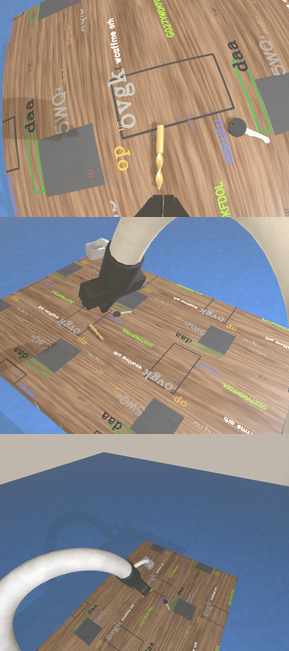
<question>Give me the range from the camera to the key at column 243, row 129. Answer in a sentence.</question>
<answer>The z-distance from the camera to the key at column 243, row 129 is 204 millimetres.</answer>
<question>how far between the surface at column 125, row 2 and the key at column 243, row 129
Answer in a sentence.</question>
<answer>Measured point to point, the surface at column 125, row 2 and the key at column 243, row 129 are 244 millimetres apart.</answer>
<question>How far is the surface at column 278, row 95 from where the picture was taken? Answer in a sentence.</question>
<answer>The distance between the lens and the surface at column 278, row 95 is 212 millimetres.</answer>
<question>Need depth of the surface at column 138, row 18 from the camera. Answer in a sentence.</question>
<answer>Measured from the camera, the surface at column 138, row 18 is 272 millimetres away.</answer>
